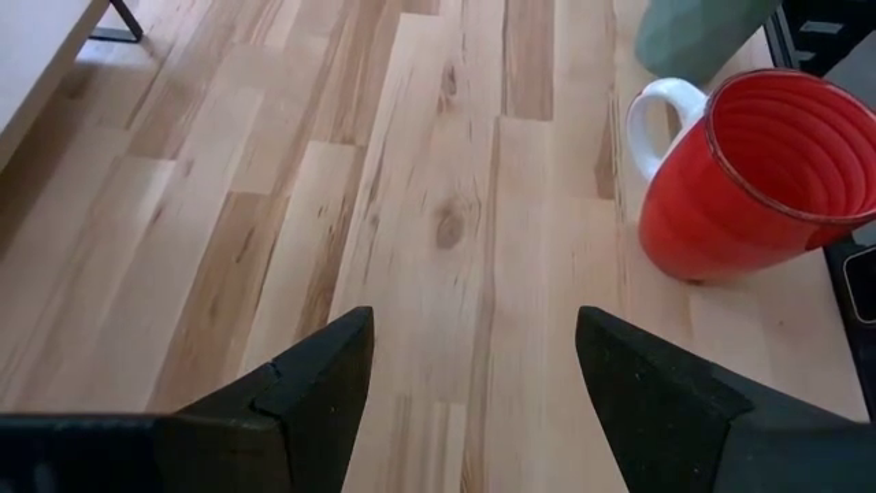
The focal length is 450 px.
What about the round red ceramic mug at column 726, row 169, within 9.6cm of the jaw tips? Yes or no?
no
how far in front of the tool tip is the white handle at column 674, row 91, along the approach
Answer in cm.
roughly 15.2cm
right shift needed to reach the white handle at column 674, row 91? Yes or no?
yes
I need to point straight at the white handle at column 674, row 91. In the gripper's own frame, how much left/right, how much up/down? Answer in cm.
right 11.3cm, then up 5.5cm
